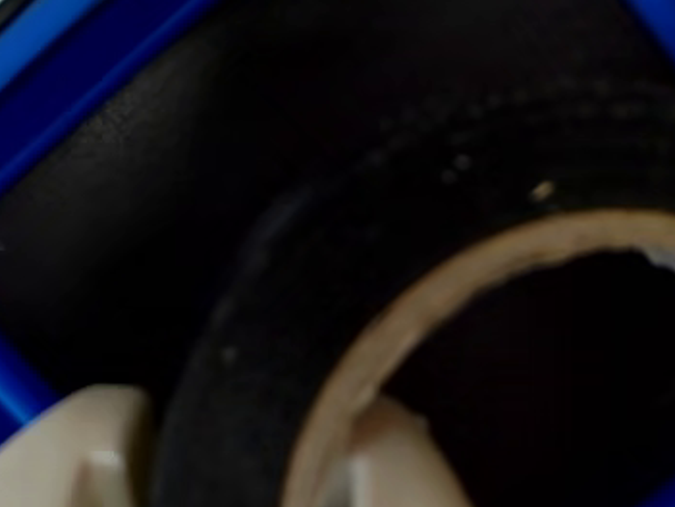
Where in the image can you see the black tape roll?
(269, 317)

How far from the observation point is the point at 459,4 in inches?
6.36

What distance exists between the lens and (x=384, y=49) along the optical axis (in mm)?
158

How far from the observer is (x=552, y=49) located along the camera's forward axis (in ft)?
0.55

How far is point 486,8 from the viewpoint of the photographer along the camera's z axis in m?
0.16

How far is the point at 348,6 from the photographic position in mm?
155
